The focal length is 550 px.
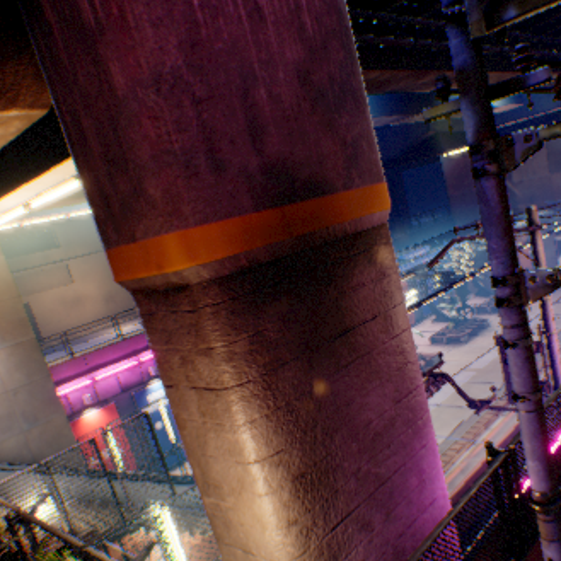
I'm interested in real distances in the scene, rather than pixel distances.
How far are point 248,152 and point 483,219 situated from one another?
250 centimetres

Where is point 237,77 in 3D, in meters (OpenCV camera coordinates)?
(-0.36, -1.87, 5.42)

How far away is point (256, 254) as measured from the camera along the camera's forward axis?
212 inches

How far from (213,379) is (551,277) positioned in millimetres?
3194

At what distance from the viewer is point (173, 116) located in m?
4.95

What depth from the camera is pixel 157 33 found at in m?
4.92

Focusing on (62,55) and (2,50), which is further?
(2,50)

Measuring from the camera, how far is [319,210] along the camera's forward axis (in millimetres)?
5982

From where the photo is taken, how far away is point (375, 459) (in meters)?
6.32

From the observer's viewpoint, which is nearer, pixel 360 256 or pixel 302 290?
pixel 302 290

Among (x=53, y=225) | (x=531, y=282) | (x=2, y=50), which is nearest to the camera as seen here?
(x=531, y=282)

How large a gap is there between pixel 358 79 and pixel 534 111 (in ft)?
97.7

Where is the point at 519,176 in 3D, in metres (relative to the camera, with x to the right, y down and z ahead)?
(19.60, -8.38, 43.35)

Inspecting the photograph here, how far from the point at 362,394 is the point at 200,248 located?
104 inches

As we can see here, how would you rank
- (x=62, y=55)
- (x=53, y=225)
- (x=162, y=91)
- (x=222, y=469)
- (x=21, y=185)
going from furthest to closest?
(x=53, y=225) > (x=21, y=185) > (x=222, y=469) > (x=62, y=55) > (x=162, y=91)

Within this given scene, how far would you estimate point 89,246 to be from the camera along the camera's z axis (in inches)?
1908

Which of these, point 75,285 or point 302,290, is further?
point 75,285

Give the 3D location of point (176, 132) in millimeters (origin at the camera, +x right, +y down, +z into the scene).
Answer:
(-849, -1239, 4957)

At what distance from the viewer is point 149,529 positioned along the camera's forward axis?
13.9 m

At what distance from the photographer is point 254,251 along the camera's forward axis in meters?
5.35

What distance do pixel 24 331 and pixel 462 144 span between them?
29363 mm

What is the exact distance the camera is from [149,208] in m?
5.02

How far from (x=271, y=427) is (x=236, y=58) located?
11.6 ft
